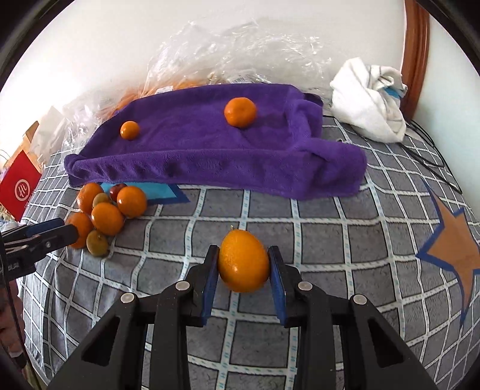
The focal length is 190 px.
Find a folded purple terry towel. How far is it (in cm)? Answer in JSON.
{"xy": [210, 150], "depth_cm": 15.7}
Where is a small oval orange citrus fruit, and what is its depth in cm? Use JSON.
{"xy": [243, 264], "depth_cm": 9.8}
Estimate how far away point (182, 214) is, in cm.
16.2
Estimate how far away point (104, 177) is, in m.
0.193
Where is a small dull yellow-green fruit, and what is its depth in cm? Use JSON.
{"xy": [97, 243], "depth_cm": 13.2}
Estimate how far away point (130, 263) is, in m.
0.134
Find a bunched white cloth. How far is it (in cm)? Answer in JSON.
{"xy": [369, 99], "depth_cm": 17.8}
